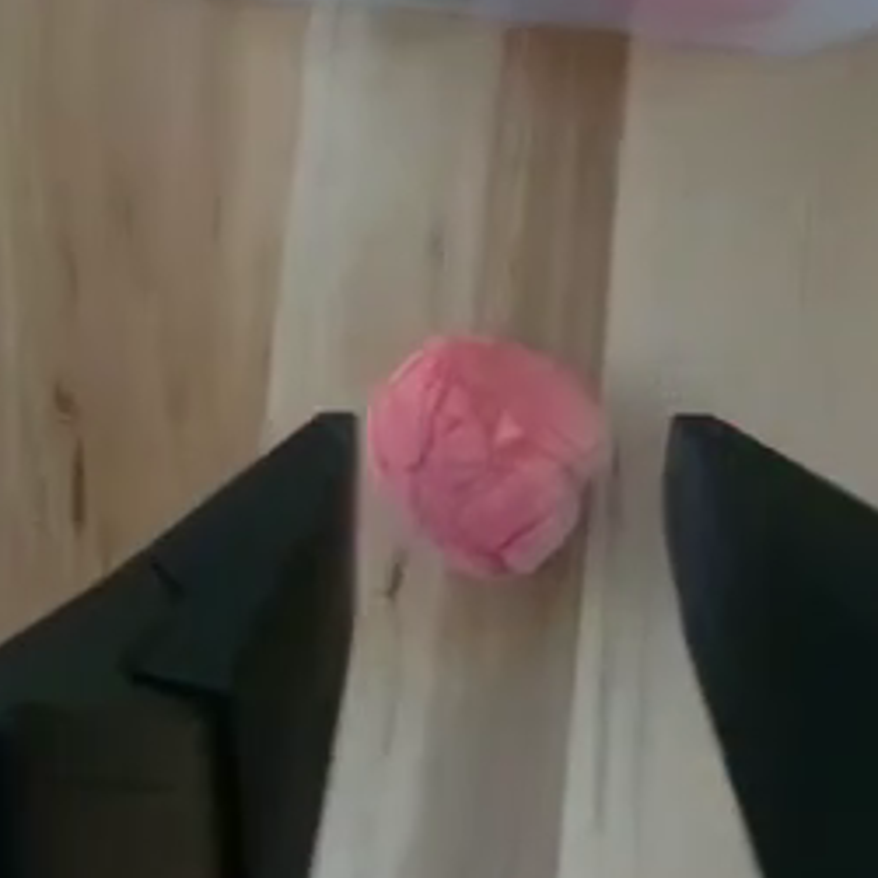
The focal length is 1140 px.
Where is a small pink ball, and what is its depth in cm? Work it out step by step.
Pixel: (487, 449)
Edges: (369, 412), (585, 495)
Span in the image = √((585 − 369)² + (495 − 412)²) = 231 px
Physical span ≈ 2.8 cm
Distance = focal length × physical span / span in the image = 1140 × 2.8 / 231 = 13.8 cm
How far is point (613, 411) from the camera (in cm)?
15.2
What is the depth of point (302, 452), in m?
0.095
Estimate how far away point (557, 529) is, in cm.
13.3
